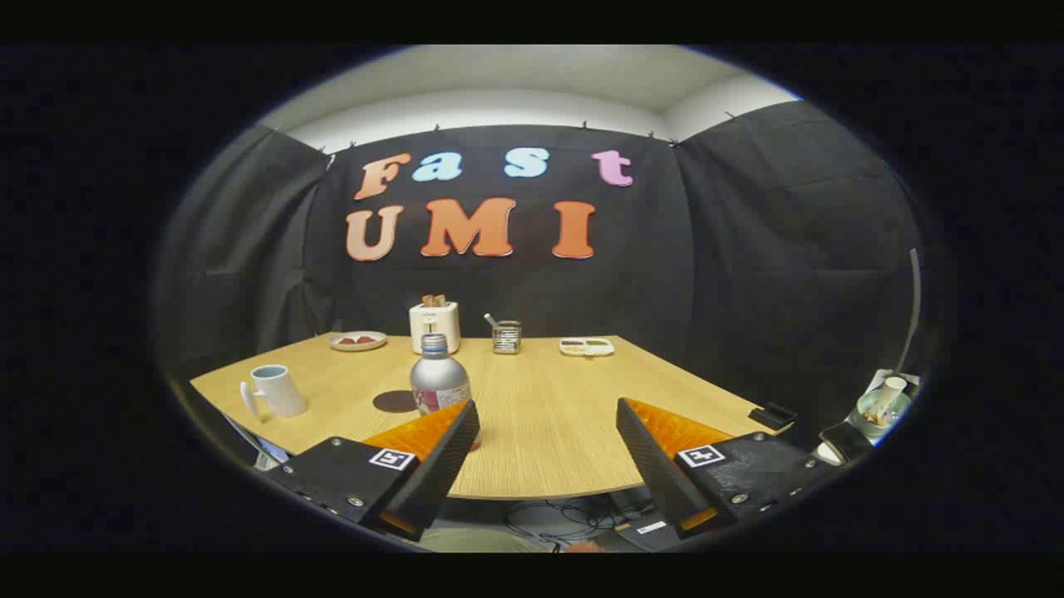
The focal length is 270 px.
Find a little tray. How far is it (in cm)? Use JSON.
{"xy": [586, 346], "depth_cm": 78.5}
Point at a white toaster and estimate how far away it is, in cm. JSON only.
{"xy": [435, 325], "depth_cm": 71.2}
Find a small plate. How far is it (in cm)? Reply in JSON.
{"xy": [357, 340], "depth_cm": 78.6}
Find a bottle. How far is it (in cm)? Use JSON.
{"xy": [439, 378], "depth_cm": 26.1}
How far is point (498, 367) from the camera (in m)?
0.662
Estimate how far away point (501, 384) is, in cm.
54.9
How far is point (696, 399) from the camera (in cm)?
40.5
